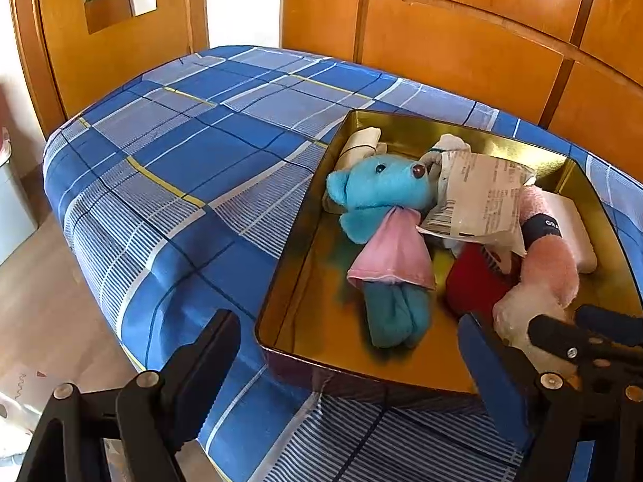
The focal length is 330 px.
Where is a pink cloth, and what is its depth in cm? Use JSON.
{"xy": [396, 256], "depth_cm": 20.7}
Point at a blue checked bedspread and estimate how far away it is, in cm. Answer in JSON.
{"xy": [176, 185], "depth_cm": 28.8}
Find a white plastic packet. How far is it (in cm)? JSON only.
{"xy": [478, 210], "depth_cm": 21.0}
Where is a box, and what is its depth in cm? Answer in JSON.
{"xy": [311, 332], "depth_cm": 20.4}
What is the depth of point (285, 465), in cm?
14.3
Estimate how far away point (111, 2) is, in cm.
135.8
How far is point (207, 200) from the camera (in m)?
0.273
